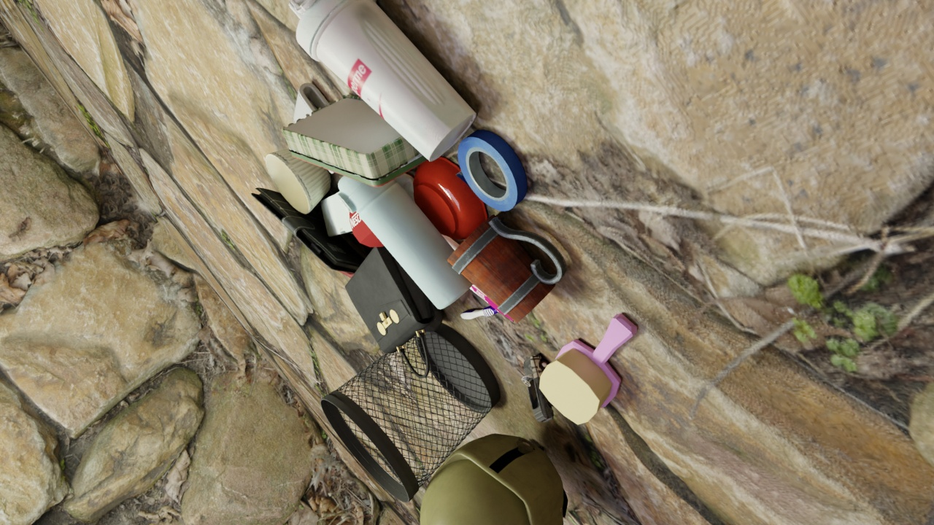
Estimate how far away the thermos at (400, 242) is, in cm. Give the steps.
Edge pixels: (346, 177), (454, 302)
Physical size parallel to the image plane ~ 21.0 cm
Size in pixels = sqrt((454 - 346)**2 + (302 - 177)**2) = 165 px
Focal length ~ 670 px
Distance from the camera = focal length * physical size / size in pixels = 670 * 21.0 / 165 = 85.3 cm
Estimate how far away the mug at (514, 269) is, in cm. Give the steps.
Edge pixels: (462, 317), (542, 237)
Physical size parallel to the image plane ~ 13.4 cm
Size in pixels = sqrt((542 - 462)**2 + (317 - 237)**2) = 113 px
Distance from the camera = focal length * physical size / size in pixels = 670 * 13.4 / 113 = 79.5 cm
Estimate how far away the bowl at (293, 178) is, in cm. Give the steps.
Edge pixels: (266, 154), (319, 202)
Physical size parallel to the image plane ~ 11.9 cm
Size in pixels = sqrt((319 - 266)**2 + (202 - 154)**2) = 72 px
Distance from the camera = focal length * physical size / size in pixels = 670 * 11.9 / 72 = 110.7 cm
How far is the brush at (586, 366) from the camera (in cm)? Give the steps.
Edge pixels: (554, 408), (637, 326)
Physical size parallel to the image plane ~ 14.4 cm
Size in pixels = sqrt((637 - 554)**2 + (408 - 326)**2) = 117 px
Distance from the camera = focal length * physical size / size in pixels = 670 * 14.4 / 117 = 82.5 cm
